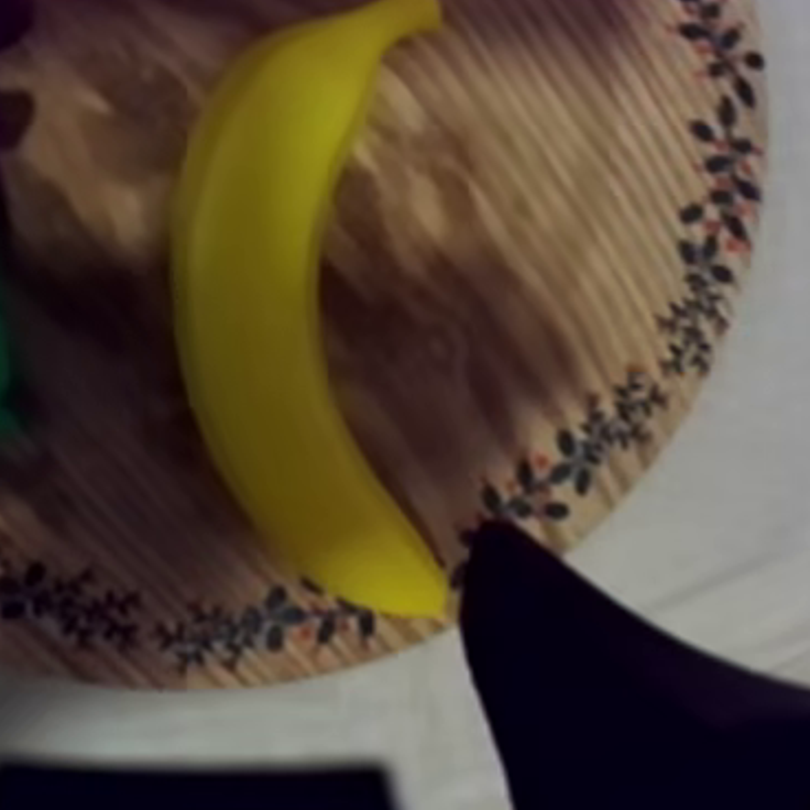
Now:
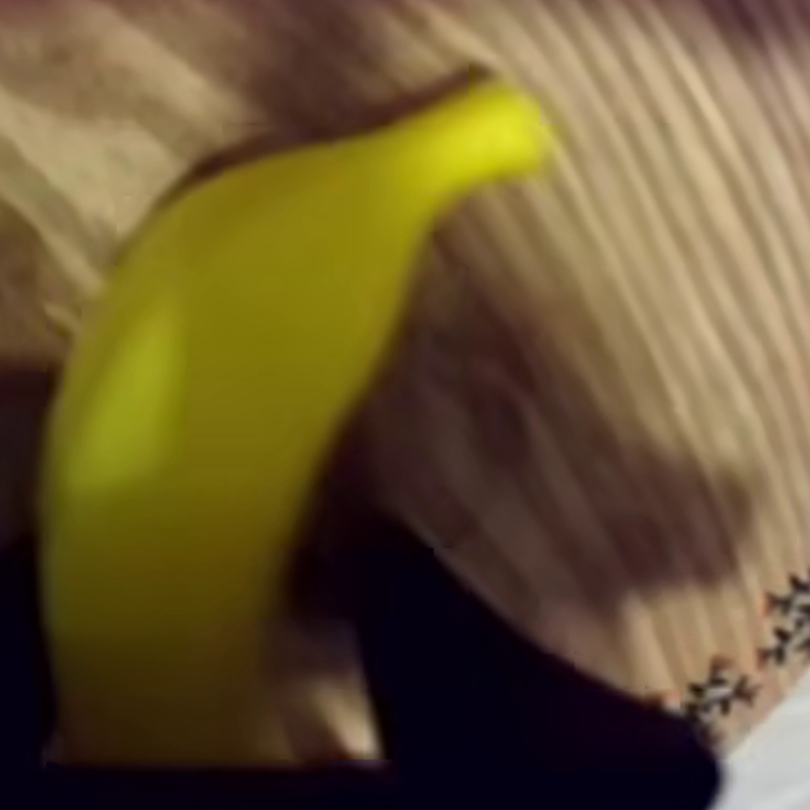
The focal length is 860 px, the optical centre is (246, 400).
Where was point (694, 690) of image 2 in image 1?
[618, 391]
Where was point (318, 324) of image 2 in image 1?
[351, 100]
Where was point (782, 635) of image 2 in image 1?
[675, 350]
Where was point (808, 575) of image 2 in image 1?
[683, 303]
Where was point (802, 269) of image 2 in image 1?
[633, 96]
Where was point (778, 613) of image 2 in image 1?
[668, 332]
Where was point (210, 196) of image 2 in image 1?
[288, 44]
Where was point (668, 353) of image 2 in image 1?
[554, 148]
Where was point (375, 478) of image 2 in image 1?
[384, 231]
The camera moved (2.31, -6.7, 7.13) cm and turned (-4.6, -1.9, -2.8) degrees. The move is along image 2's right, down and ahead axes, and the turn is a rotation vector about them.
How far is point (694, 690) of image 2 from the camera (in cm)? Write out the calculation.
In image 1: (618, 391)
Lens distortion: too large to triangulate
Depth by eye ≈ 13.4 cm
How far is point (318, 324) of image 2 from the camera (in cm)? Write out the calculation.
In image 1: (351, 100)
Lens distortion: too large to triangulate
Depth by eye ≈ 9.4 cm
